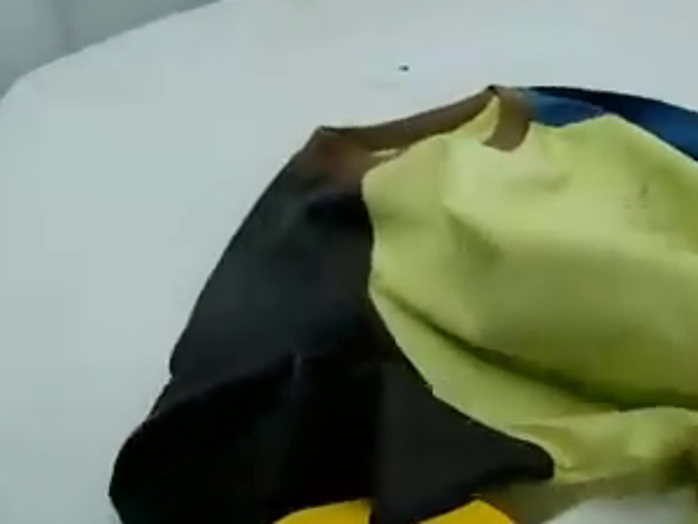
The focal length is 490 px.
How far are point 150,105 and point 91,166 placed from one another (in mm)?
105

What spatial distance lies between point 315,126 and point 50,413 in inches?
9.61

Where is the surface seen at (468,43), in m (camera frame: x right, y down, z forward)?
(0.115, -0.214, 0.438)

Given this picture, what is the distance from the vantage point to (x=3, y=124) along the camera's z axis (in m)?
0.513

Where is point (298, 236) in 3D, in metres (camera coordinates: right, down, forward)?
(-0.022, -0.011, 0.214)

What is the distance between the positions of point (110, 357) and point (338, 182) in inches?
5.33

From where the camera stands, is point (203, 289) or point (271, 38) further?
point (271, 38)

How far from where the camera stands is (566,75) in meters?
0.363

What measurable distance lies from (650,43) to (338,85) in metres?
0.354

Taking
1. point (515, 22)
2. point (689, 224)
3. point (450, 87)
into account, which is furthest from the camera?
point (515, 22)

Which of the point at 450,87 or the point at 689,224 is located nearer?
the point at 689,224

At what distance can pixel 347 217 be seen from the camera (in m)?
0.225

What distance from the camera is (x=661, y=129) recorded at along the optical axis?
0.256 metres

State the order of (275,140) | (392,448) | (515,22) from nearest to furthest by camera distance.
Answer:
(392,448), (275,140), (515,22)

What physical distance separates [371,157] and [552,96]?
132 mm

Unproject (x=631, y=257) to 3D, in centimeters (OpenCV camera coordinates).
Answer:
(9.0, -0.2, 13.9)

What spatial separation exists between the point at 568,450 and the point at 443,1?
24.28 inches

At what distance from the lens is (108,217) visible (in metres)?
0.284

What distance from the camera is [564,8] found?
0.542 m

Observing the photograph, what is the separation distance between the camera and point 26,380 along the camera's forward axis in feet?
0.632

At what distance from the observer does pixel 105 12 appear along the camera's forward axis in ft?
2.646

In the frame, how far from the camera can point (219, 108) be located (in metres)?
0.384

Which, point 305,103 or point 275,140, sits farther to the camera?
point 305,103
